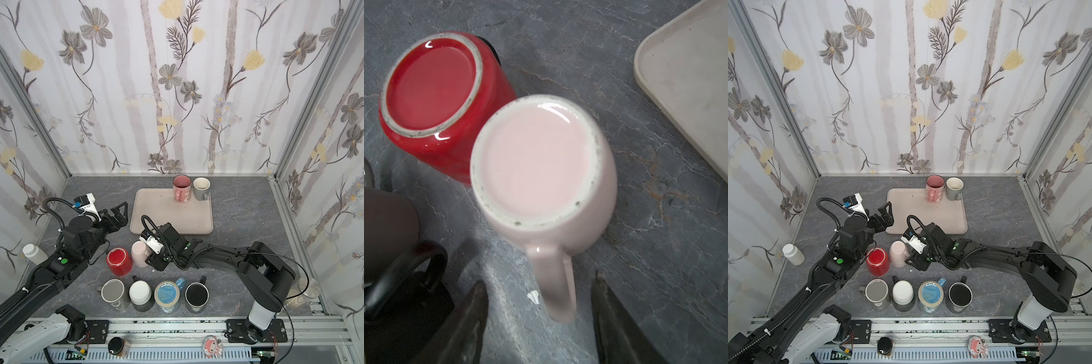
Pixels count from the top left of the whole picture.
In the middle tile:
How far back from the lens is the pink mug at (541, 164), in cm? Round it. 8 centimetres.
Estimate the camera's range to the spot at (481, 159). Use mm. 84 millimetres.
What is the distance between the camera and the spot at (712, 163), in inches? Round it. 6 inches.
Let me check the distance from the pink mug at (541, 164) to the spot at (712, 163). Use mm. 151 millimetres.
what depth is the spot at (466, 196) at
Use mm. 193 millimetres.
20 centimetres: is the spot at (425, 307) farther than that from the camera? No.
